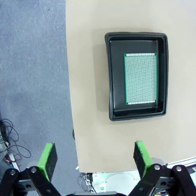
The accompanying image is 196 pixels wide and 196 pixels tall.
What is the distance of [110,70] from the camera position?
293mm

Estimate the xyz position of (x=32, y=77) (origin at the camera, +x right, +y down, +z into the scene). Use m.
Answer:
(-0.572, -0.185, 1.191)

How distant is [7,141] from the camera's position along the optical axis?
51.45 inches

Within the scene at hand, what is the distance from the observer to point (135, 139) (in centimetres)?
37.7

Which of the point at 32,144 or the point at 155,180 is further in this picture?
the point at 32,144

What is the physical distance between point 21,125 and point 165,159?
4.408 feet

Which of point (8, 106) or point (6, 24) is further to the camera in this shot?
point (8, 106)

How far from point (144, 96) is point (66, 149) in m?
1.25

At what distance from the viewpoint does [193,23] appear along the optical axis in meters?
0.29

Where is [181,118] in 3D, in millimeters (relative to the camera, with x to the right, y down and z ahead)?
(235, 56, 365)

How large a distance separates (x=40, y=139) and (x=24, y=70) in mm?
695

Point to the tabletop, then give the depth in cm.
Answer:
(193, 61), 32.3 cm

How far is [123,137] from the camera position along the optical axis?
37.4 cm

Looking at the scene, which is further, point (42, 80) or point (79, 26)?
point (42, 80)

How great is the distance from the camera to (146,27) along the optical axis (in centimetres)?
30.0

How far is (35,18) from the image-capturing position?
3.434ft

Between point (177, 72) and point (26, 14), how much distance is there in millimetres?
1266

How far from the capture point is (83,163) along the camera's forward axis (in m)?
0.40
